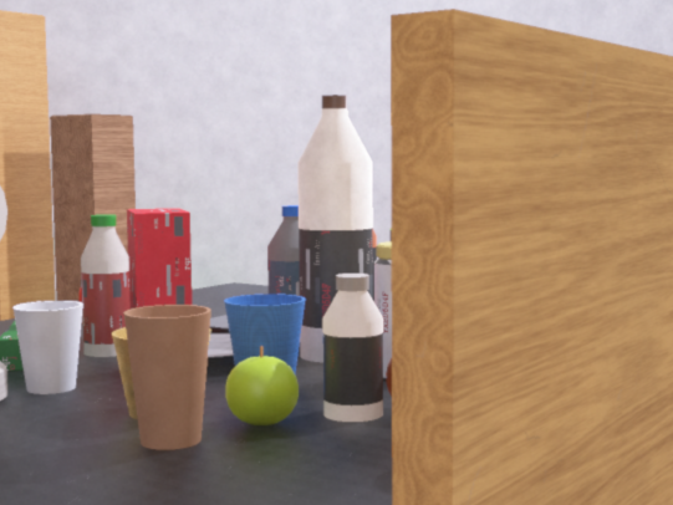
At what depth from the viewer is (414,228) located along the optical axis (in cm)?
28.3

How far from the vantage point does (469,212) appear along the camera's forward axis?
0.28 metres

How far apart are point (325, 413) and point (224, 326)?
0.47 meters

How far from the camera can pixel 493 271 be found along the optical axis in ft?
0.97

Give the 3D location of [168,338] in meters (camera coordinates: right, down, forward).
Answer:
(-0.137, 0.070, 0.841)

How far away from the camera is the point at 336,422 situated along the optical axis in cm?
93.8

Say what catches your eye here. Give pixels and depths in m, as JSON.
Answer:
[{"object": "bottle", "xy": [352, 353], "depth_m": 0.932}, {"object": "cup", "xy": [265, 326], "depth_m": 1.057}]

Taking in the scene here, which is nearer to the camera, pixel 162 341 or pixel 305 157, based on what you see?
pixel 162 341

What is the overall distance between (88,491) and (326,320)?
27.9cm

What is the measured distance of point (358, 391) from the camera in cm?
93.6

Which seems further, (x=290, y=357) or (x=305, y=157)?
(x=305, y=157)

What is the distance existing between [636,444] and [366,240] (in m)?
0.81

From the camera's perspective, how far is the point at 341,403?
3.080 feet

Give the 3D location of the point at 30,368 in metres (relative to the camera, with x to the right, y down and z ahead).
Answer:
(-0.313, 0.119, 1.060)

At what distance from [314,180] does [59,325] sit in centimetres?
32.8

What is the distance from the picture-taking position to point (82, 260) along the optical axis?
1.25 m

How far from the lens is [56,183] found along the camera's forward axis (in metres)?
2.75
